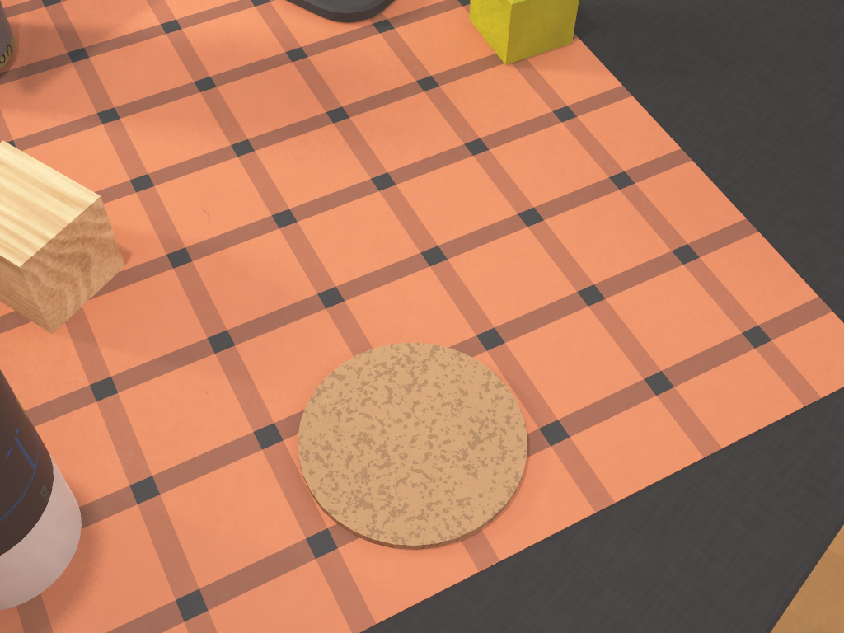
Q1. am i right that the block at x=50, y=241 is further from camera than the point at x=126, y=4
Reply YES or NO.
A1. NO

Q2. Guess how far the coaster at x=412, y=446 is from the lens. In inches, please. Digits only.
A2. 16.6

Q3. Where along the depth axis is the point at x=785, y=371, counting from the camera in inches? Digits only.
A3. 17.7

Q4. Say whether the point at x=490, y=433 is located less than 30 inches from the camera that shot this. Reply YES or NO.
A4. YES

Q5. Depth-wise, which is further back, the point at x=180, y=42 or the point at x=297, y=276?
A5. point at x=180, y=42

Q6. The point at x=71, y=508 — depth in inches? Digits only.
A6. 15.4

